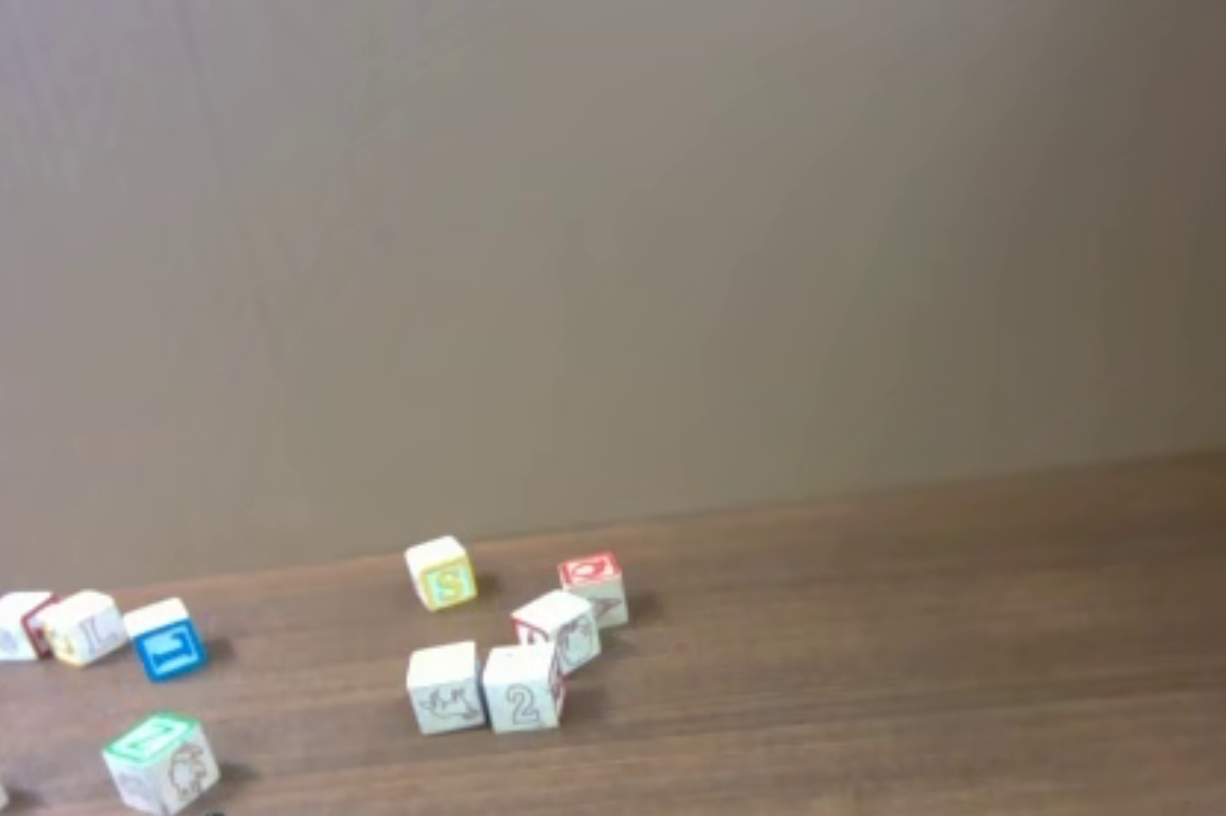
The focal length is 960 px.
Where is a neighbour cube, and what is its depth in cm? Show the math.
Location: (163, 764)
Edge pixels: (141, 722), (183, 806)
Apparent size = √((183 − 141)² + (806 − 722)²) = 94 px
True size ≈ 4.2 cm
Depth = focal length × true size ÷ apparent size = 960 × 4.2 ÷ 94 = 42.9 cm
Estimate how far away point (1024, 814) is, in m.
0.36
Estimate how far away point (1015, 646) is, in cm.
46.3
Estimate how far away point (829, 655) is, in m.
0.47
